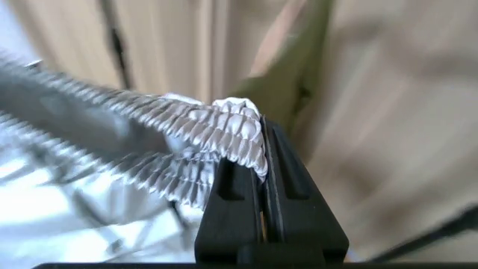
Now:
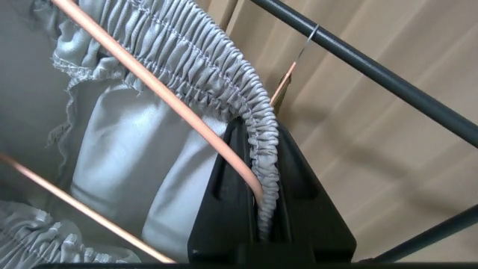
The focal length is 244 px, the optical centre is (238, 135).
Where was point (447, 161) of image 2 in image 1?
out of view
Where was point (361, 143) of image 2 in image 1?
[439, 48]
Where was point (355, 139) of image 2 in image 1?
[429, 45]
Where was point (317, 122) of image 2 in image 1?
[369, 38]
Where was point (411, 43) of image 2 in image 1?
out of view
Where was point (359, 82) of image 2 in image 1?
out of view
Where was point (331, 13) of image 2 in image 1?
out of view
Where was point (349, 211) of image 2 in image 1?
[432, 139]
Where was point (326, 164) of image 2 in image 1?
[391, 90]
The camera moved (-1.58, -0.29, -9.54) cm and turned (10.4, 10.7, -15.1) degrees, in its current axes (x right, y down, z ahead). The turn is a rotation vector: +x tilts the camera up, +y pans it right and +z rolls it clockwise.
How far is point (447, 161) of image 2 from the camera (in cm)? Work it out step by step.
In image 1: out of view, so can't triangulate
Estimated depth ≈ 49.2 cm
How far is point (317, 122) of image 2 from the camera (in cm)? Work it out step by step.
In image 1: (369, 38)
Lens distortion: small
With the camera's turn undone = (369, 38) rotated by (-10.4, -10.7, 15.1) degrees = (324, 118)
Shift in x = 324 − 317 = 7 px, too small to triangulate
Estimated depth ≈ 59.1 cm
